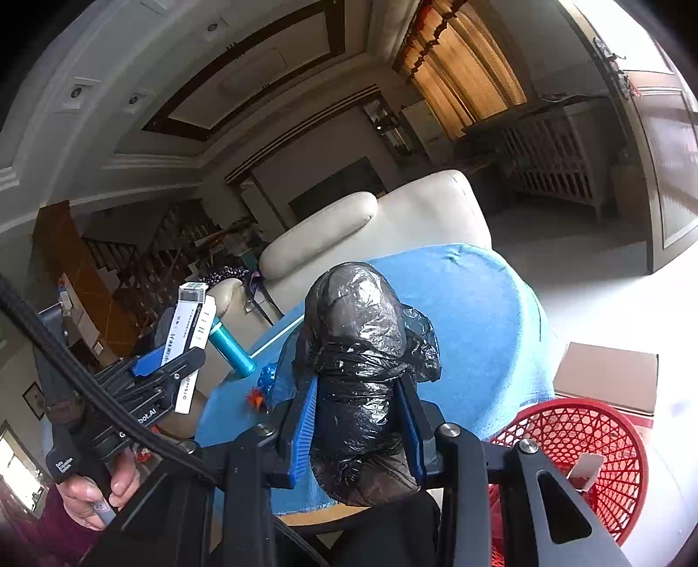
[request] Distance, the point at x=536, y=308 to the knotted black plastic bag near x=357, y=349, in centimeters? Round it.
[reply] 43
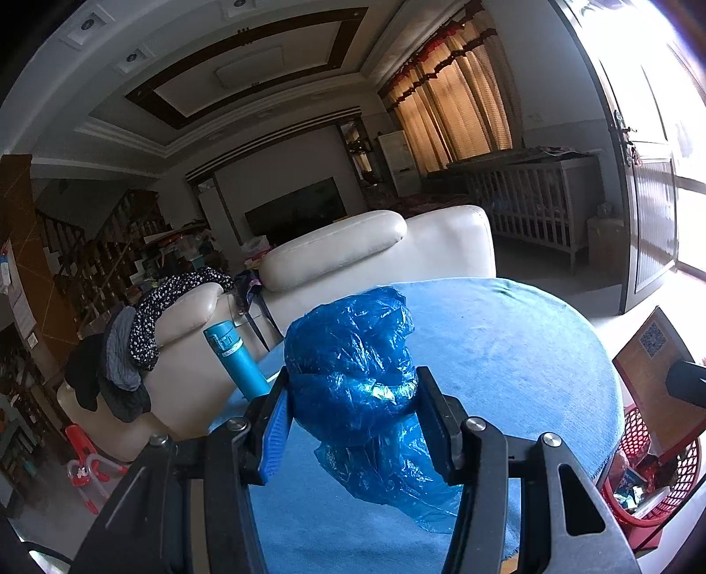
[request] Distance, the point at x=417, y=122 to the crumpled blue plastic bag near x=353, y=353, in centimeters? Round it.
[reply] 469
